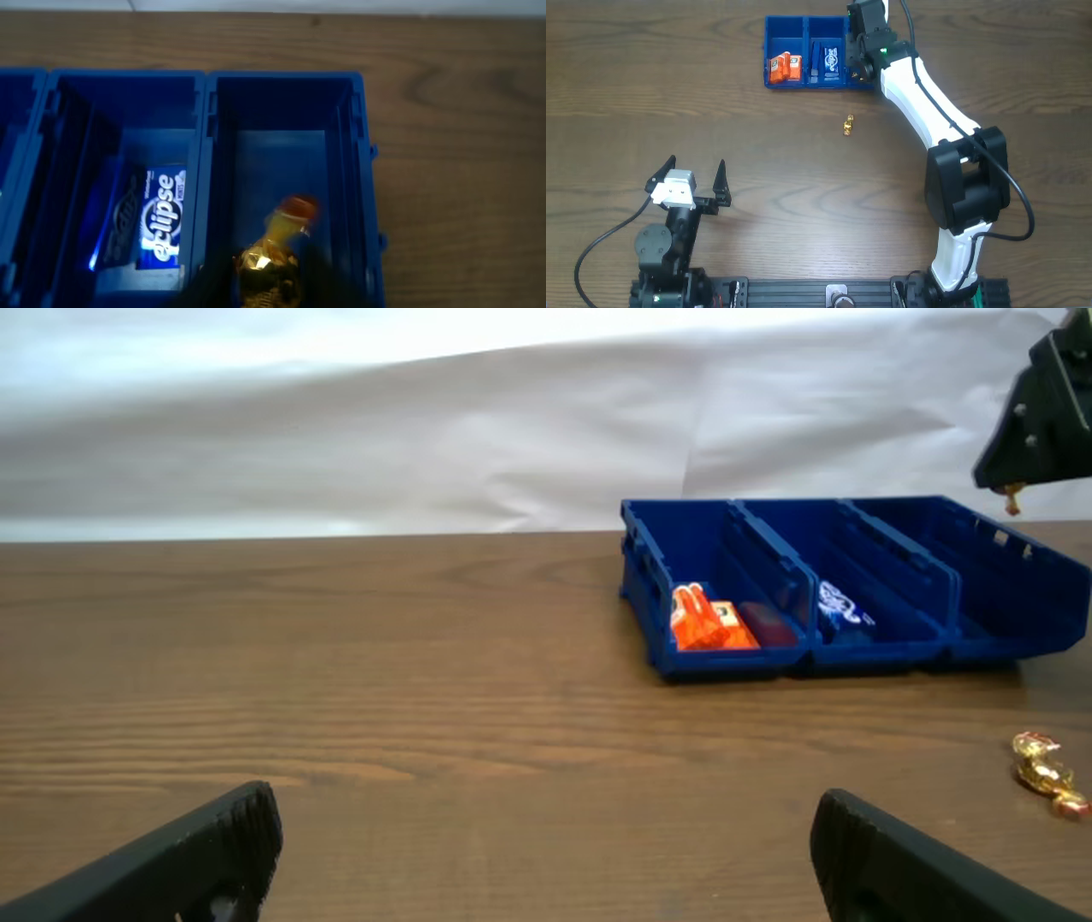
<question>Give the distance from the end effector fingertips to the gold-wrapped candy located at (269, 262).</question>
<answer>about 1.5 cm</answer>
